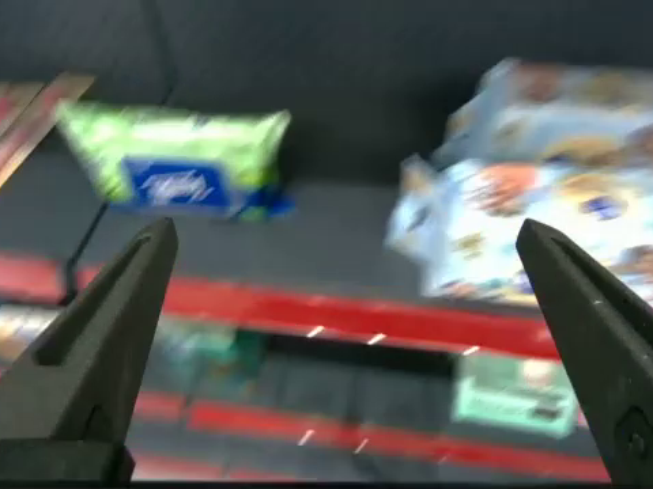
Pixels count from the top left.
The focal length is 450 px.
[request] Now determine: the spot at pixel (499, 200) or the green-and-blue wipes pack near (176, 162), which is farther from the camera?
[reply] the green-and-blue wipes pack near (176, 162)
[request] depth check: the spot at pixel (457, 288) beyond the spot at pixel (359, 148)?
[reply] no
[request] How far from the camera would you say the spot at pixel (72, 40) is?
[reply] 55.4 cm
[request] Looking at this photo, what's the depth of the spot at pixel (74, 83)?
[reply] 55.4 cm
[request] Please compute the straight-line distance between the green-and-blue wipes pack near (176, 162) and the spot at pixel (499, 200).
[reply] 26.3 cm
